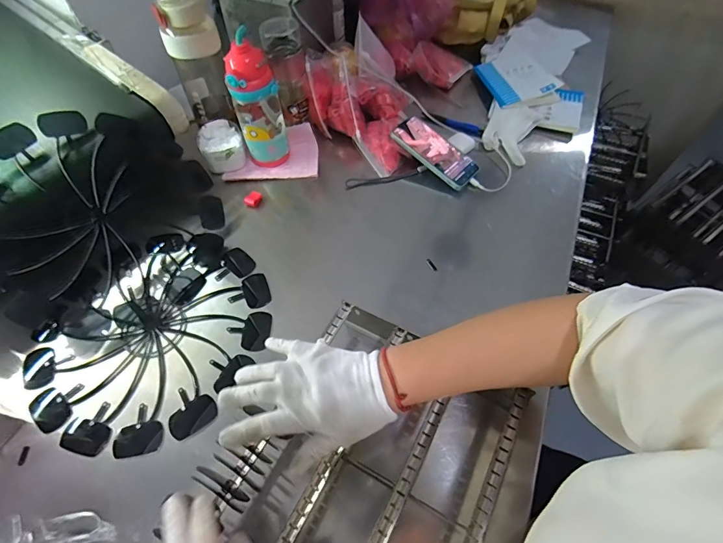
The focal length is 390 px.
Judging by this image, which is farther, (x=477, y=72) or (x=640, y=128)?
(x=640, y=128)

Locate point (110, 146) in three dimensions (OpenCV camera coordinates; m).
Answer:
(-0.384, -0.191, 0.594)

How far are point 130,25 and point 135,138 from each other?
0.283m

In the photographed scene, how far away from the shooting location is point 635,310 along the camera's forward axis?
1.021ft

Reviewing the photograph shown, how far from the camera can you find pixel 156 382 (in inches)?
20.06

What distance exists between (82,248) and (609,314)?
0.646m

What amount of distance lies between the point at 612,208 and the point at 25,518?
1.417 m

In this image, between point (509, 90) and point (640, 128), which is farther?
point (640, 128)

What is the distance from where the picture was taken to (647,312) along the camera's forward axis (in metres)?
0.302

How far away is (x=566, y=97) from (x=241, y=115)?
0.631 m

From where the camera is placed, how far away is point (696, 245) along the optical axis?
104.7 centimetres

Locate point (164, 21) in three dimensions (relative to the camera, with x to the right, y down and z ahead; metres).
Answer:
(-0.294, -0.373, 0.578)

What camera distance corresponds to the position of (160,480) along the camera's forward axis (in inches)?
17.88

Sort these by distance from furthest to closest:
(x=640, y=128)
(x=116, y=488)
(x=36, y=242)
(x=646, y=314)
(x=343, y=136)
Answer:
(x=640, y=128)
(x=343, y=136)
(x=36, y=242)
(x=116, y=488)
(x=646, y=314)

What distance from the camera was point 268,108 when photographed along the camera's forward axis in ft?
2.130

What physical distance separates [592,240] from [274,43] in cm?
98.7

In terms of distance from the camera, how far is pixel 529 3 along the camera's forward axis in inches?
34.24

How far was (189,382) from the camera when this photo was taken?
50.8 cm

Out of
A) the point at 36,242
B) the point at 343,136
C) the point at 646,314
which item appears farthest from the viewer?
the point at 343,136

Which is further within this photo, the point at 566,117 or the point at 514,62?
the point at 514,62

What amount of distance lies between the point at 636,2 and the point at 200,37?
1.068 metres

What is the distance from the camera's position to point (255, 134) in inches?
26.05

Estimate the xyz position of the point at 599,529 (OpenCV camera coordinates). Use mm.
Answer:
(149, 161, 243)
